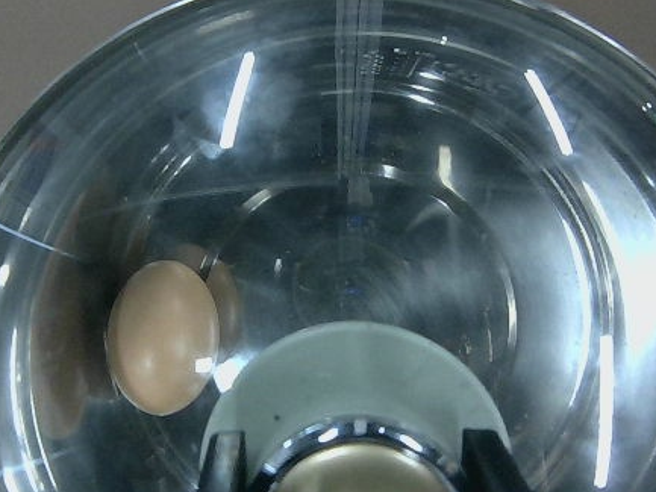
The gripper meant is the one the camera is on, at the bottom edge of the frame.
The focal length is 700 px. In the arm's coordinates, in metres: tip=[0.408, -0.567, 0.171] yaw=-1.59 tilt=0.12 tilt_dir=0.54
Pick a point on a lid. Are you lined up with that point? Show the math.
Lid: at (597, 232)
Going straight down, the gripper lands at: (351, 469)
Gap right in the image ≈ 0.091 m
Gap up in the image ≈ 0.049 m
Image right, in the arm's axes = (cos(yaw), sin(yaw)) = (cos(-1.59), sin(-1.59)) = (-0.019, -1.000)
Image up, in the arm's axes = (-sin(yaw), cos(yaw)) = (1.000, -0.019)
Move = gap right × image right + gap up × image up = 0.091 × (-0.019, -1.000) + 0.049 × (1.000, -0.019) = (0.047, -0.092) m
New position = tip + move = (0.408, -0.567) + (0.047, -0.092) = (0.455, -0.659) m
Distance to move = √(0.047² + (-0.092)²) = 0.103 m
Lined up (within 0.02 m)? 0.103 ≥ 0.02, so no
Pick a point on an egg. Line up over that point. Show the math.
Egg: at (164, 321)
Going straight down, the gripper lands at: (351, 469)
Gap right in the image ≈ -0.068 m
Gap up in the image ≈ 0.019 m
Image right, in the arm's axes = (cos(yaw), sin(yaw)) = (cos(-1.59), sin(-1.59)) = (-0.019, -1.000)
Image up, in the arm's axes = (-sin(yaw), cos(yaw)) = (1.000, -0.019)
Move = gap right × image right + gap up × image up = -0.068 × (-0.019, -1.000) + 0.019 × (1.000, -0.019) = (0.020, 0.068) m
New position = tip + move = (0.408, -0.567) + (0.020, 0.068) = (0.428, -0.499) m
Distance to move = √(0.020² + 0.068²) = 0.071 m
Already lined up (within 0.02 m)? 0.071 ≥ 0.02, so no
